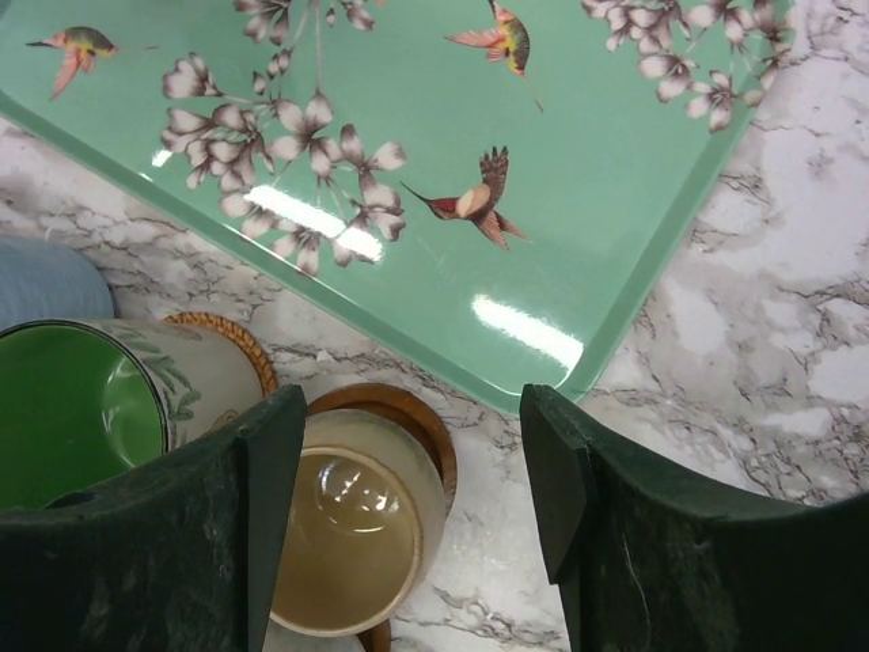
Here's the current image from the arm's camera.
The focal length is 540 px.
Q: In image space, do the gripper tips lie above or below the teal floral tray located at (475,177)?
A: below
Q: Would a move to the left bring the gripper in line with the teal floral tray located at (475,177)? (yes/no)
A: no
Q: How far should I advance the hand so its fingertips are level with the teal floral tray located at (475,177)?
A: 7.8 inches
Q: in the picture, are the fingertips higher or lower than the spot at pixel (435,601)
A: higher
